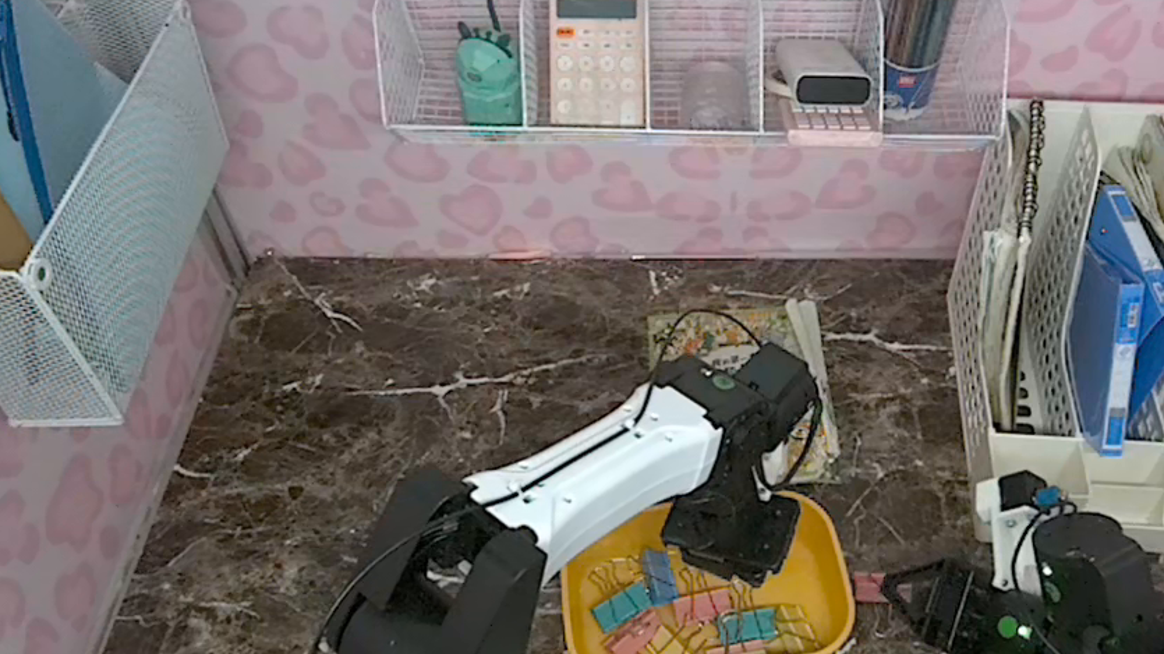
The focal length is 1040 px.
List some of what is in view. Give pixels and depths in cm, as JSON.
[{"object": "white plastic file organizer", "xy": [1143, 331], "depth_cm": 88.5}, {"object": "papers in file organizer", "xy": [1156, 177], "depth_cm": 96.8}, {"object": "blue file folder", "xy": [1125, 327], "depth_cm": 88.3}]
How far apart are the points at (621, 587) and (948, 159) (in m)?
0.601
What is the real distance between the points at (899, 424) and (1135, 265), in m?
0.283
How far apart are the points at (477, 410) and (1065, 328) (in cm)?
60.3
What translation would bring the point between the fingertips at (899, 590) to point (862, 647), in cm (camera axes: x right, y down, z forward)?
-1.7, 6.9, 7.6
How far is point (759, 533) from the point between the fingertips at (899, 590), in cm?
12.9
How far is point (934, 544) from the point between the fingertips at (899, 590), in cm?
15.6
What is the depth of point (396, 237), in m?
1.243
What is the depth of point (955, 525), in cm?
100.3
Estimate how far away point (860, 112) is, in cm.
92.6
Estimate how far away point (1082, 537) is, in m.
0.673
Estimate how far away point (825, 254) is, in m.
1.254
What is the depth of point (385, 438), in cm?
107.9
